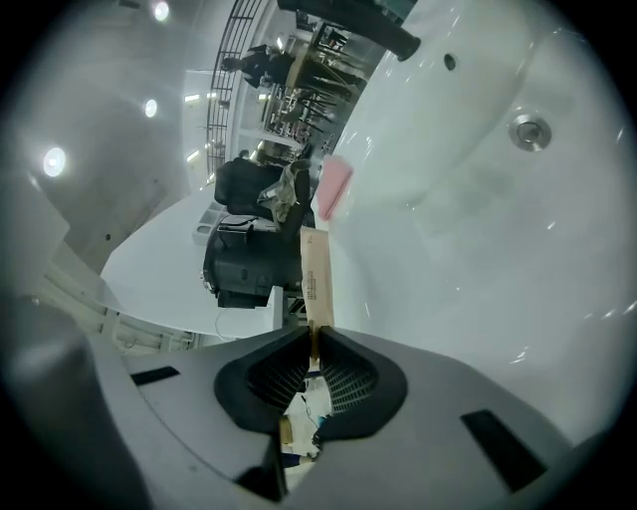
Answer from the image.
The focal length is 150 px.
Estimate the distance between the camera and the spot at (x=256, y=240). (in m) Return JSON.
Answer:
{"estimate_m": 1.206}
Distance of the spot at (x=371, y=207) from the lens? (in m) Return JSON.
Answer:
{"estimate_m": 0.180}
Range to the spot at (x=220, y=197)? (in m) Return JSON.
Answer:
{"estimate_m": 1.230}
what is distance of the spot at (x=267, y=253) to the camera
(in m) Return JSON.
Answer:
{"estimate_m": 1.182}
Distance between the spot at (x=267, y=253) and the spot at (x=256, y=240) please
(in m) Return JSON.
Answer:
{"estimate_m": 0.153}
